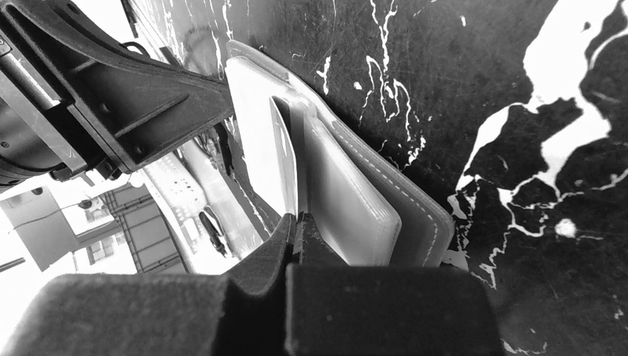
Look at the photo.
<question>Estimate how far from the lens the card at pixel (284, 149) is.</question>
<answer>The camera is 142 mm from the card at pixel (284, 149).</answer>
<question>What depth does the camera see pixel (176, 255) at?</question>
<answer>Roughly 2309 mm from the viewpoint.</answer>
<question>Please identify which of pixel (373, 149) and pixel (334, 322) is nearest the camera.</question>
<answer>Pixel (334, 322) is nearer the lens.</answer>
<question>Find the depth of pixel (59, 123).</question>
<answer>I'd estimate 173 mm.</answer>
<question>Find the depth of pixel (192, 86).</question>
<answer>About 194 mm.</answer>
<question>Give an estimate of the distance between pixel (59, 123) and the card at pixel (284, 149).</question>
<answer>~131 mm</answer>
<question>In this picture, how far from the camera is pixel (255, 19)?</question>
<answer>Roughly 157 mm from the viewpoint.</answer>
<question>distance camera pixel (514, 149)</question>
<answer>The camera is 73 mm from pixel (514, 149).</answer>
